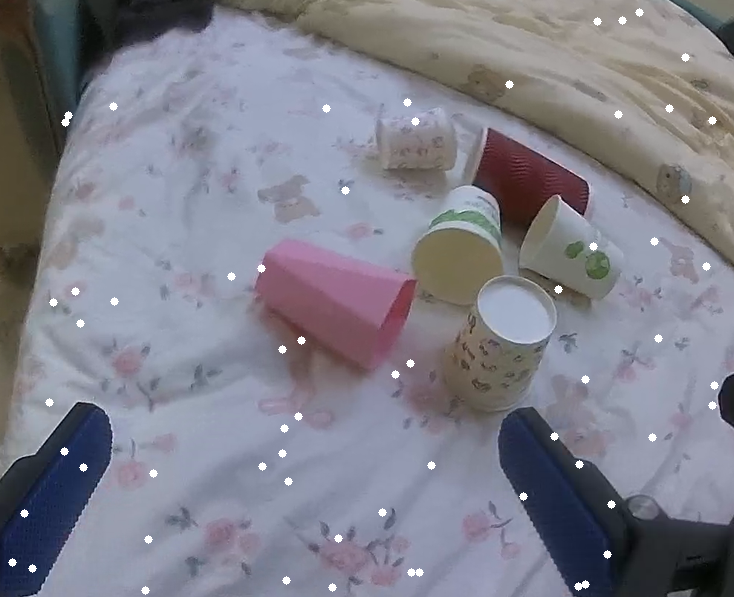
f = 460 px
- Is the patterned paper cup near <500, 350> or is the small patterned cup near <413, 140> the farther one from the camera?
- The small patterned cup, I'd say.
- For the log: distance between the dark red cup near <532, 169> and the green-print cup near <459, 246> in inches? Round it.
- 5 inches
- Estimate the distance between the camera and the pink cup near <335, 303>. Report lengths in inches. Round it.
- It's 11 inches away.
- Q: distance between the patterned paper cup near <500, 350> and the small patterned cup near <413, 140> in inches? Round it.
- I get 10 inches.
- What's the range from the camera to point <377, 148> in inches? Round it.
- I'd say 18 inches.
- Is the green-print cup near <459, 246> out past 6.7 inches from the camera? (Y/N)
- Y.
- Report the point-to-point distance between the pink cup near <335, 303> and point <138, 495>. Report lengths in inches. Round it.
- 6 inches or so.
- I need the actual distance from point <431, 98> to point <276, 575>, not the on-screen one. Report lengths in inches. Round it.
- Straight line: 23 inches.
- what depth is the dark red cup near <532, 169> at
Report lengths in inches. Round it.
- The dark red cup near <532, 169> sits about 16 inches away.
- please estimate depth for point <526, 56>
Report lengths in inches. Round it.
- It's about 22 inches away.
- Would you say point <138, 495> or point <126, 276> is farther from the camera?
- My answer is point <126, 276>.
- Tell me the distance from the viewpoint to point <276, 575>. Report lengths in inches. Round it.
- The camera is 8 inches from point <276, 575>.
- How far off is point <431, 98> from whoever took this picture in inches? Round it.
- Close to 23 inches.
